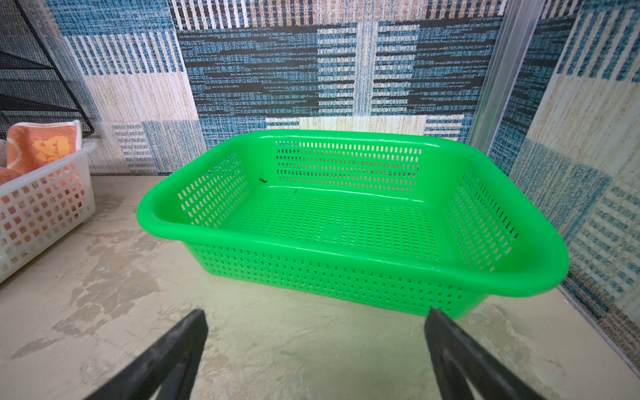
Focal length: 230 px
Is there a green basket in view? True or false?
True.

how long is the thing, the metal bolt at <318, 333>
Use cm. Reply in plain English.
The camera can't see the metal bolt from here.

